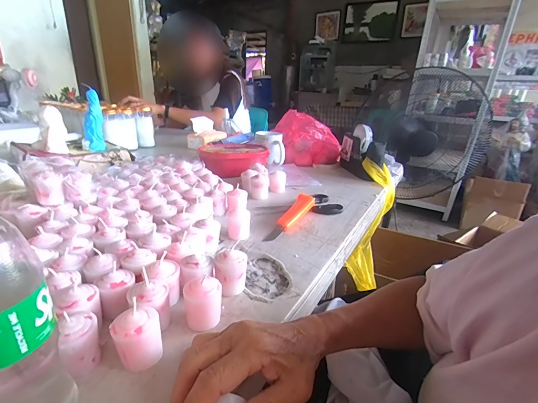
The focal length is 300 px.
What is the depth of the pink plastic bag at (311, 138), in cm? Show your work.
Endpoints: (273, 129), (338, 160)
True size ≈ 23.5 cm
Size in the image = √((338 − 273)² + (160 − 129)²) = 72 px
Depth = focal length × true size ÷ size in the image = 300 × 23.5 ÷ 72 = 97.9 cm
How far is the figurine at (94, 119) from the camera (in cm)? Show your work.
Endpoints: (93, 88), (93, 152)
True size ≈ 16.2 cm
Size in the image = 152 − 88 = 64 px
Depth = focal length × true size ÷ size in the image = 300 × 16.2 ÷ 64 = 75.9 cm
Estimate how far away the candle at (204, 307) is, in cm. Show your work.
Endpoints: (202, 276), (202, 331)
True size ≈ 5.6 cm
Size in the image = 331 − 276 = 55 px
Depth = focal length × true size ÷ size in the image = 300 × 5.6 ÷ 55 = 30.5 cm
